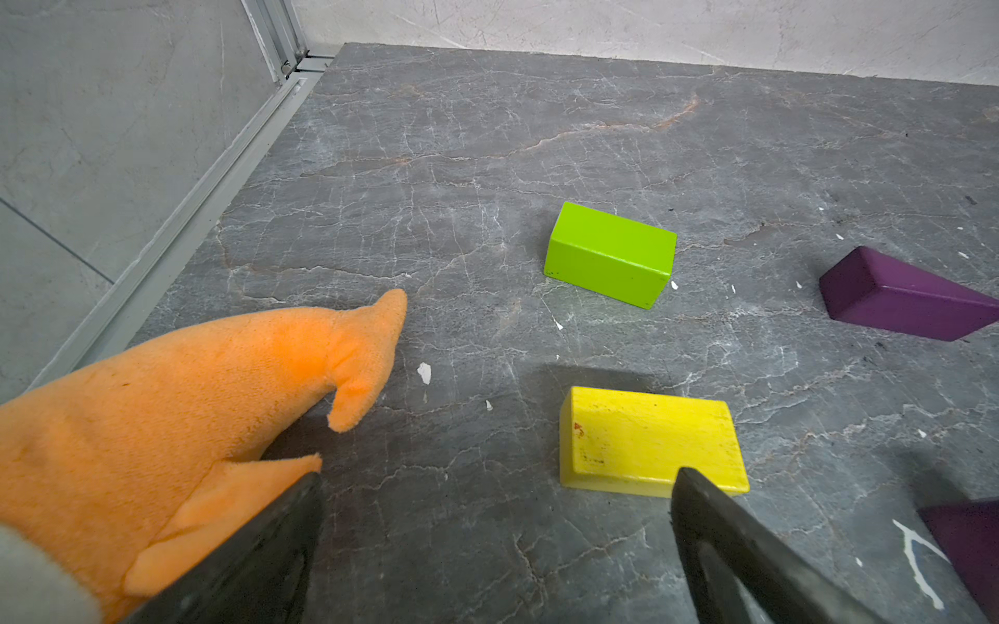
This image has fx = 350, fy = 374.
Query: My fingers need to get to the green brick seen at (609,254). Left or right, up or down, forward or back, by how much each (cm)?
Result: 5.4 cm to the right, 2.9 cm up and 9.9 cm forward, relative to the hand.
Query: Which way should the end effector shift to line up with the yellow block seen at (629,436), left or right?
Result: I'm going with right.
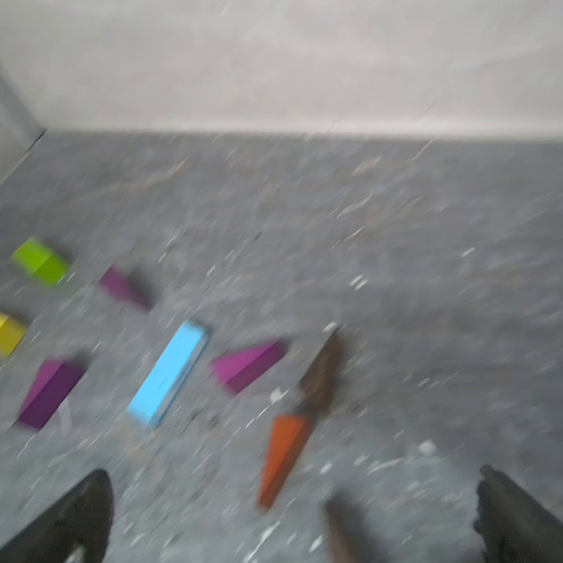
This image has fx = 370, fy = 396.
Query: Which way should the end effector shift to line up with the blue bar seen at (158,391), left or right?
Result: I'm going with left.
